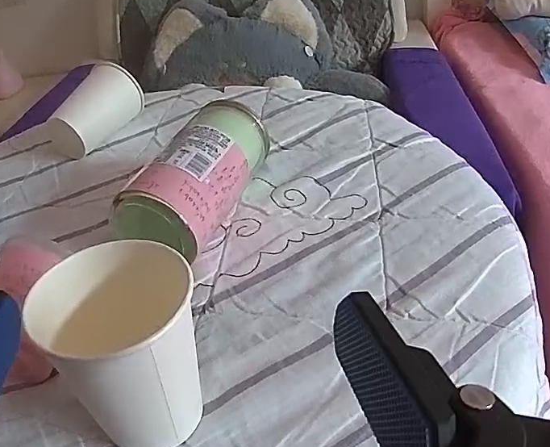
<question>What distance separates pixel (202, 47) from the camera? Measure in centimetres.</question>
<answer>About 100.3 cm</answer>
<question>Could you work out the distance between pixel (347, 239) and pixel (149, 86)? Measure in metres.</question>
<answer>About 0.862 m</answer>
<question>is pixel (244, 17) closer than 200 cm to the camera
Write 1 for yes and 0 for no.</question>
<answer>1</answer>
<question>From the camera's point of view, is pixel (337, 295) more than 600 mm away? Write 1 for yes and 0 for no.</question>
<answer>0</answer>
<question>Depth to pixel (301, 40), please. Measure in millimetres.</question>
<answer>About 1003 mm</answer>
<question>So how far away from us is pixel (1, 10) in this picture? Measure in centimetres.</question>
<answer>About 129.3 cm</answer>
